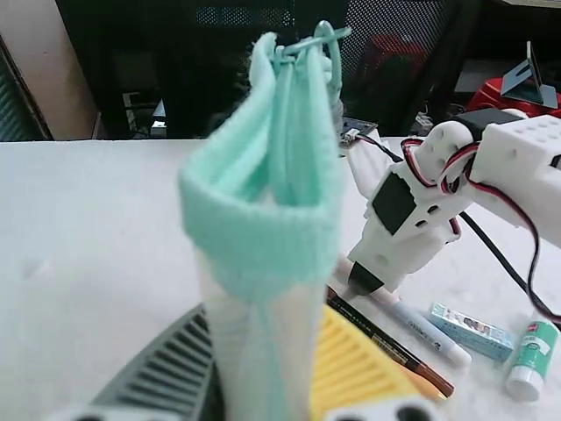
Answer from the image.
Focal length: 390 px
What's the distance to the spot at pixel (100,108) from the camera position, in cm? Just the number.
129.4
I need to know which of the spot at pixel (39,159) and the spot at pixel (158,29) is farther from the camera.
spot at pixel (158,29)
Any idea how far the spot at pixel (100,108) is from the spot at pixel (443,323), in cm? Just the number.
129.8
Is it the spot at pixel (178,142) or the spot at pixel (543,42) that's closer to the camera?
spot at pixel (178,142)
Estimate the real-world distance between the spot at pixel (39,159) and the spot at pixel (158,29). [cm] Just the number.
23.0
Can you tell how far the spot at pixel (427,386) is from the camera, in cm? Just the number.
25.7
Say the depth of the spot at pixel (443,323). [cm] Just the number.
28.6
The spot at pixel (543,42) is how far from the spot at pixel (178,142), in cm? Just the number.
172.6
